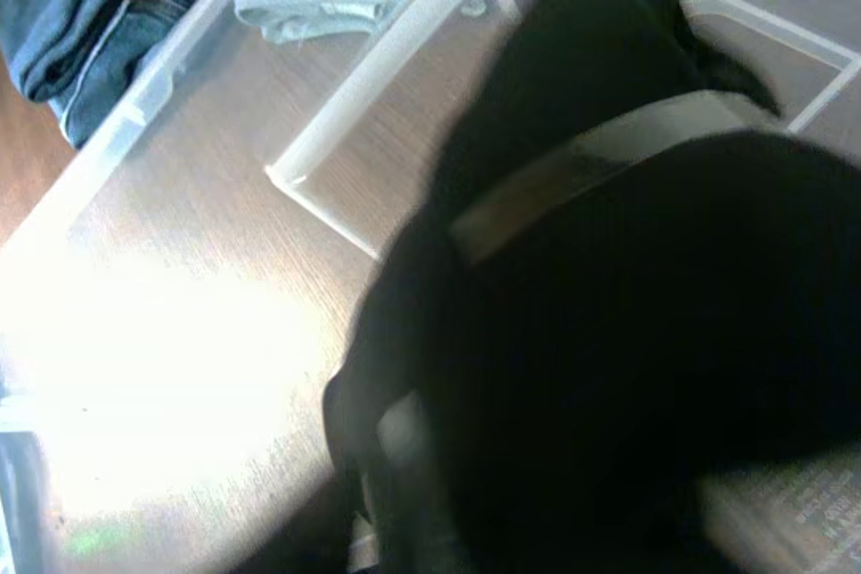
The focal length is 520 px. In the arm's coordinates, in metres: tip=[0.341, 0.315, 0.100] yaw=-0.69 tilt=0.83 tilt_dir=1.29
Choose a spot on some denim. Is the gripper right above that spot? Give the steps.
Denim: at (75, 42)
Going straight down, the gripper lands at: (584, 466)
Offset right in the picture ≈ -0.312 m
Offset up in the picture ≈ 0.265 m
Picture right, in the arm's axes = (cos(yaw), sin(yaw)) = (cos(-0.69), sin(-0.69)) = (0.771, -0.637)
Picture up, in the arm's axes = (-sin(yaw), cos(yaw)) = (0.637, 0.771)
Move = offset right × picture right + offset up × picture up = -0.312 × (0.771, -0.637) + 0.265 × (0.637, 0.771) = (-0.072, 0.403) m
New position = tip + move = (0.341, 0.315) + (-0.072, 0.403) = (0.269, 0.718) m
Distance to move = √((-0.072)² + 0.403²) = 0.409 m
Lined up (within 0.02 m)? 0.409 ≥ 0.02, so no
